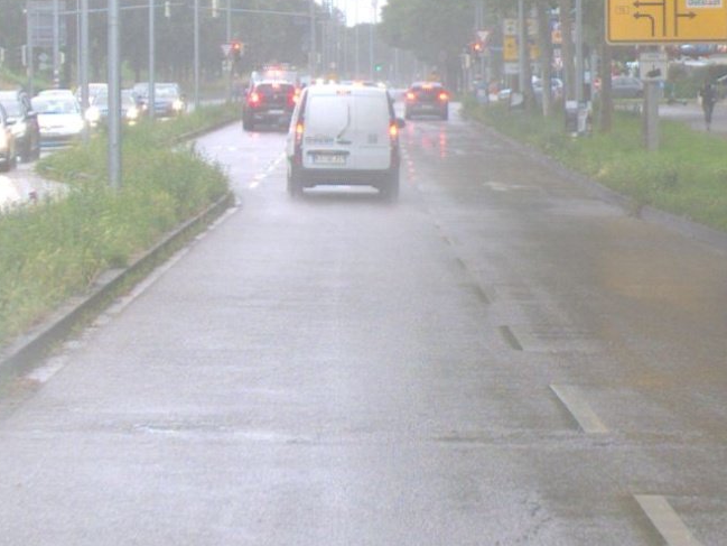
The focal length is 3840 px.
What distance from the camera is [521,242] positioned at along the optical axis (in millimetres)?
78748

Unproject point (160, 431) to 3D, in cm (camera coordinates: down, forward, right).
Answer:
(71, 1735, -92)

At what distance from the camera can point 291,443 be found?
1700cm

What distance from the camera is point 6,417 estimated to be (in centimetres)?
1784

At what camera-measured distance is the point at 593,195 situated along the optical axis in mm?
79111

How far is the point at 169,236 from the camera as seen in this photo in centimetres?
3498

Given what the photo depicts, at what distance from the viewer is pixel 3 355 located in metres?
19.8

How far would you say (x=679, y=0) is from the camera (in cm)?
7855

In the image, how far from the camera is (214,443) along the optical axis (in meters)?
17.1

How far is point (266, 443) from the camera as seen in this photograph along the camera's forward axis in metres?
16.9
